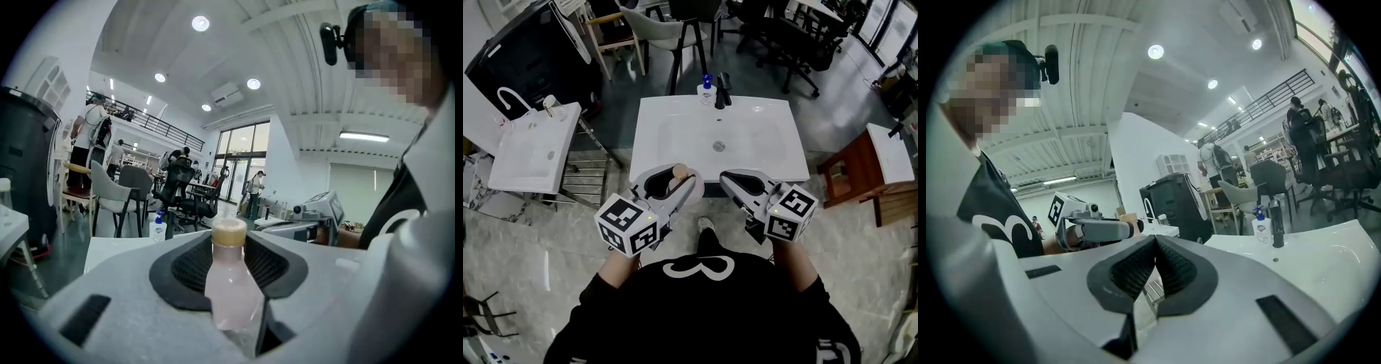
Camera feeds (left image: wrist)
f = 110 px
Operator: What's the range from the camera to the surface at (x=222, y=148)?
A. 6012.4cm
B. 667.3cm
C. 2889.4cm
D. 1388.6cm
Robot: B
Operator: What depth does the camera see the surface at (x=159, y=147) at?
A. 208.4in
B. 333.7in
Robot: A
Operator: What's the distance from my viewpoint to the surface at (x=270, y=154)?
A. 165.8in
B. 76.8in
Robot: A
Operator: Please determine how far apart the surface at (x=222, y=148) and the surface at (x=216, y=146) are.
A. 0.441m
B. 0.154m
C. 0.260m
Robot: A
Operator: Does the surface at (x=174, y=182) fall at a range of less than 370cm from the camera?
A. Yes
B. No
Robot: A
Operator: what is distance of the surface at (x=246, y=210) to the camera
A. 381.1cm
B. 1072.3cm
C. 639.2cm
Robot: A
